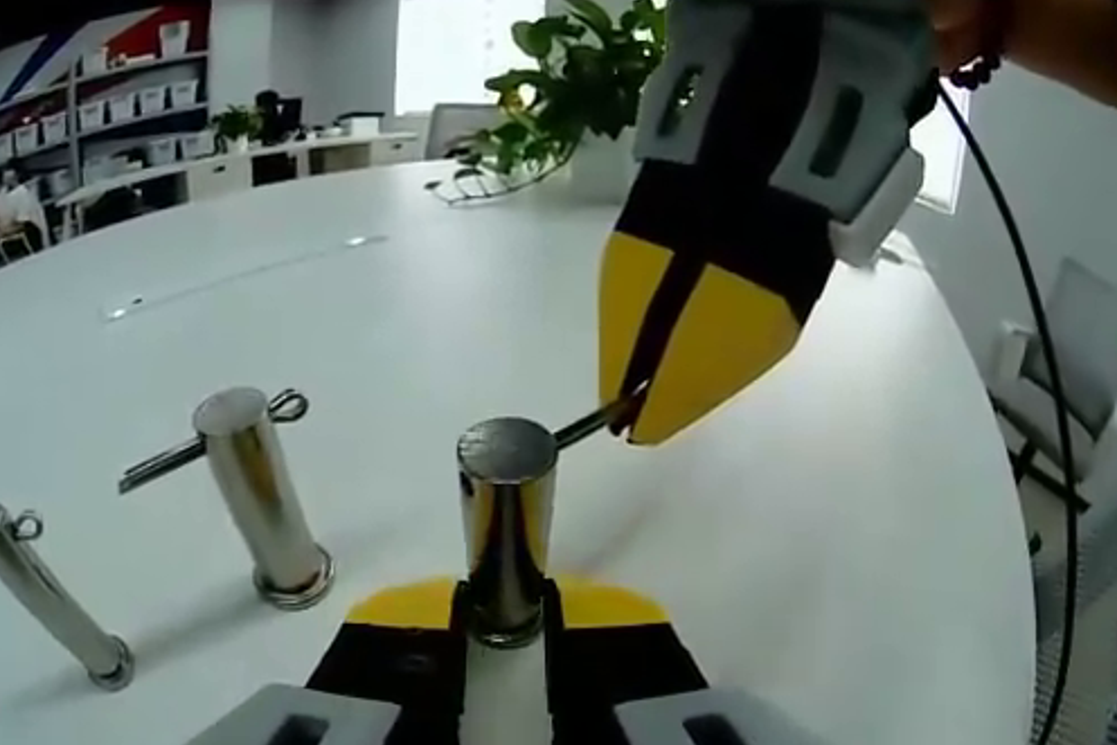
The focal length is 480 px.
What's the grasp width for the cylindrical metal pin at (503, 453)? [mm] 18 millimeters
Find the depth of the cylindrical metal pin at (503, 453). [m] 0.092 meters
